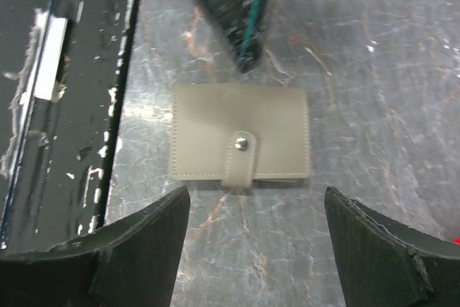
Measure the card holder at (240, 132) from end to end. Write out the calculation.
Real size ≈ 11.2 cm
Endpoints: (171, 132), (309, 139)
Apparent size = √((309 - 171)² + (139 - 132)²) = 138 px
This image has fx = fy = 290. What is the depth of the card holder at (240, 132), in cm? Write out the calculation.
Distance from the camera = focal length · real size / apparent size = 290 · 11.2 / 138 = 23.5 cm
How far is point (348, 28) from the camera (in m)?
0.26
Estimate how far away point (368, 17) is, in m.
0.27
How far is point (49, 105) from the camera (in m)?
0.22
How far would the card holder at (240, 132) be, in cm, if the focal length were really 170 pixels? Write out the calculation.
Distance from the camera = focal length · real size / apparent size = 170 · 11.2 / 138 = 13.8 cm
